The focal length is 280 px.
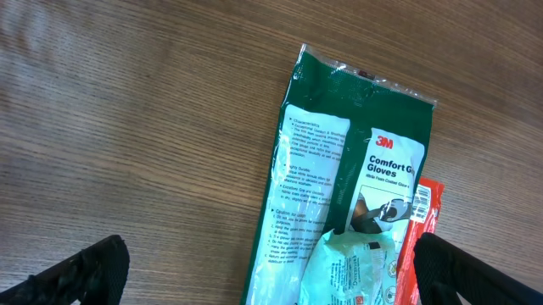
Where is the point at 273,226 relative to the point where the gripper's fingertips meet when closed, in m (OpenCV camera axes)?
(0.001, 0.018, 0.099)

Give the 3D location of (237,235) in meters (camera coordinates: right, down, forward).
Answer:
(-0.026, 0.061, 0.204)

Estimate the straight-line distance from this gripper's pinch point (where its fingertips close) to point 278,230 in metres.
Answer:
0.102

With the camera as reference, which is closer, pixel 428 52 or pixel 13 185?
pixel 13 185

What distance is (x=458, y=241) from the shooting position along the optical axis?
0.261 m

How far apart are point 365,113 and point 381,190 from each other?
0.207 feet

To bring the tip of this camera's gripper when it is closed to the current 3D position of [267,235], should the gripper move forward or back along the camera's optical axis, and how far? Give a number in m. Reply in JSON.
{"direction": "forward", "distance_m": 0.098}

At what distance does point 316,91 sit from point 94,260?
170 mm

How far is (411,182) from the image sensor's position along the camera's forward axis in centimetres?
22.6

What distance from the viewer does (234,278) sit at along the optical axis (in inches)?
8.04

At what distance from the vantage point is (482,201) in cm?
26.7

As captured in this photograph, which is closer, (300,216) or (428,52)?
(300,216)

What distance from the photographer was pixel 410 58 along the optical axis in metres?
0.242

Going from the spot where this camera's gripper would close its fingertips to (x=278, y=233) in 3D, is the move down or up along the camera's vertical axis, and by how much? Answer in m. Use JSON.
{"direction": "down", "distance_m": 0.023}

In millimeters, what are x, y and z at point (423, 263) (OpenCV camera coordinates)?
(45, 33, 82)

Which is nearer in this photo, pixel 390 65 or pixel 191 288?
pixel 191 288

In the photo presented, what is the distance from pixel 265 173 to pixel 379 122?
98 millimetres

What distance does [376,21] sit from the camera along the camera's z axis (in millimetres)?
233

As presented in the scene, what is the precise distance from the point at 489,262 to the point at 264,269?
0.238 metres

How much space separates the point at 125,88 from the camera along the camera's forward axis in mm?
183

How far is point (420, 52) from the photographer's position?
245mm

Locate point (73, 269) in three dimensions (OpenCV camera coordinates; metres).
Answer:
(-0.050, 0.029, 0.068)

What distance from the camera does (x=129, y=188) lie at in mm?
184

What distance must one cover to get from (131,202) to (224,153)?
70mm

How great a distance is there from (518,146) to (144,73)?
0.354 meters
